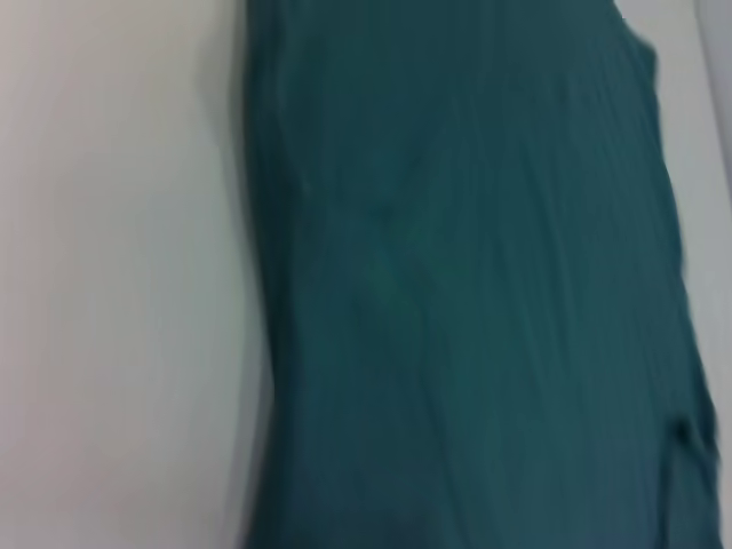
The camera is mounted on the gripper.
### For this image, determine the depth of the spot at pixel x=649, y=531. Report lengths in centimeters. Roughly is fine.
43 cm

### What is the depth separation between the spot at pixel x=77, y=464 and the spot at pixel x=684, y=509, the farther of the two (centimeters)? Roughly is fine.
31 cm

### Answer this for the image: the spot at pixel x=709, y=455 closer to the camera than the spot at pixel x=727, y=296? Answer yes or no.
Yes

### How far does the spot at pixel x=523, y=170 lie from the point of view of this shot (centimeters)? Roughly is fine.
41 cm

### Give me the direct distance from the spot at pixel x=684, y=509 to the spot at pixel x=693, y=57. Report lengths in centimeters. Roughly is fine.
65 cm

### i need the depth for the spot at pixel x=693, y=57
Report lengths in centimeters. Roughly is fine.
91 cm

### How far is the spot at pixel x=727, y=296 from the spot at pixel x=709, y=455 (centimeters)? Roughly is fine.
28 cm

